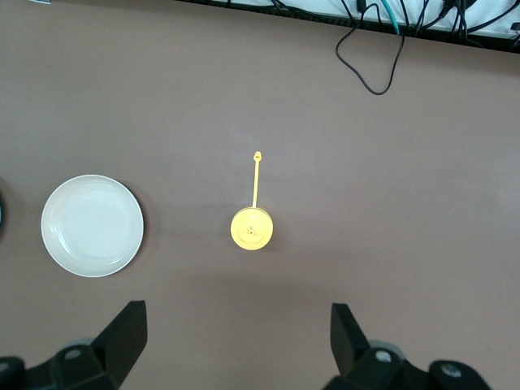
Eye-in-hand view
the yellow bottle at column 250, row 228 distance along gripper axis ... 11.3 inches
